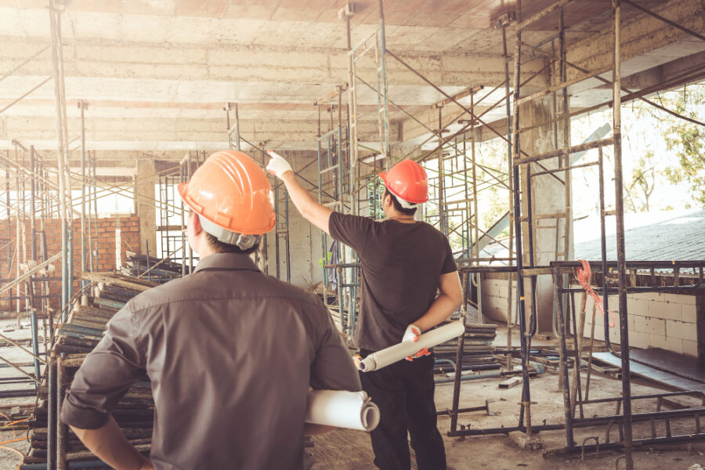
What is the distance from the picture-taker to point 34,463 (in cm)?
396

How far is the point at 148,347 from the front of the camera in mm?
1498

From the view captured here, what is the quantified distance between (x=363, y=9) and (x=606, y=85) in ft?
15.8

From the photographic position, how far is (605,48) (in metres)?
8.60

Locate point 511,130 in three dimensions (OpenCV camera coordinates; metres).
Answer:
(2.31, -1.52, 8.20)

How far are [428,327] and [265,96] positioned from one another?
721cm

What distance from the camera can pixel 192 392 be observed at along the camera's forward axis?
59.4 inches

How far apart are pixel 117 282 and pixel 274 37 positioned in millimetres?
5267

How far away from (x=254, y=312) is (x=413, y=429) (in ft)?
6.90

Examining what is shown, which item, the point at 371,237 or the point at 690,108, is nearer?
the point at 371,237

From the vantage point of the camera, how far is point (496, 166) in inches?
1259

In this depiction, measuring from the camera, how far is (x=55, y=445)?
3578 mm

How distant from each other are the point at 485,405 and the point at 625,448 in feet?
8.13

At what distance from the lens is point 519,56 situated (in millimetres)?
4426

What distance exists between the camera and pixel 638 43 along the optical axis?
8.17m

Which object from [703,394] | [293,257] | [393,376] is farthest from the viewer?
[293,257]

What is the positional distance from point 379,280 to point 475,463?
2.18 metres

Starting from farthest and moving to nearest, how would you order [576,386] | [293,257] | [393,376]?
1. [293,257]
2. [576,386]
3. [393,376]

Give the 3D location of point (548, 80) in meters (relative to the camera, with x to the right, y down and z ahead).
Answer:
(3.39, -2.67, 9.74)

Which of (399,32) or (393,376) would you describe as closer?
(393,376)

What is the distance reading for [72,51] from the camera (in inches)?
307

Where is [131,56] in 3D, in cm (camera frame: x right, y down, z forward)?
(-317, -256, 812)

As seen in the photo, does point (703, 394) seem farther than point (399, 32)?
No
